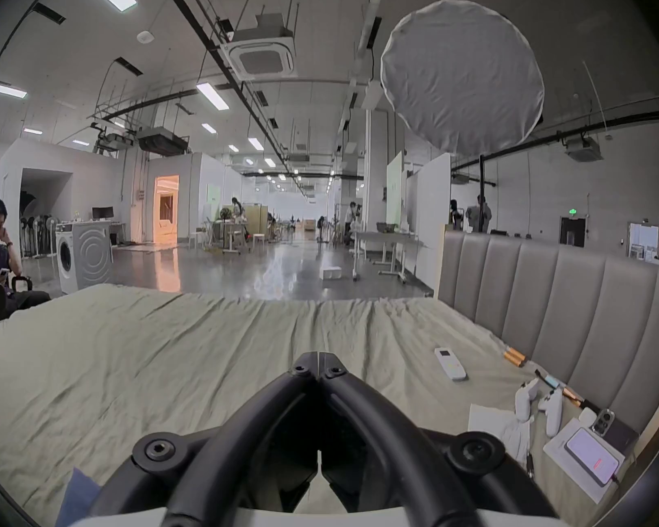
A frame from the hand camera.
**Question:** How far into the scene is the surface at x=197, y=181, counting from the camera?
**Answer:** 6.13 meters.

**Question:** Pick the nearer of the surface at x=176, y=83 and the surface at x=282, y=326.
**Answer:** It's the surface at x=282, y=326.

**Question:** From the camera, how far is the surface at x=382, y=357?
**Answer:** The camera is 0.60 meters from the surface at x=382, y=357.

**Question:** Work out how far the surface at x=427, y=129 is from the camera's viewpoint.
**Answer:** About 1.04 meters.

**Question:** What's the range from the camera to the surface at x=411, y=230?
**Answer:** 3.74 meters, roughly.

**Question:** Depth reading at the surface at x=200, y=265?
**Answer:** Its depth is about 4.01 meters.

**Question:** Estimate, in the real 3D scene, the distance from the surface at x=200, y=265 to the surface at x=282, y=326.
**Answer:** roughly 4.00 meters

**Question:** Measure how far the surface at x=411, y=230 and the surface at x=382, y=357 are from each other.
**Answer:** Somewhere around 3.47 meters.

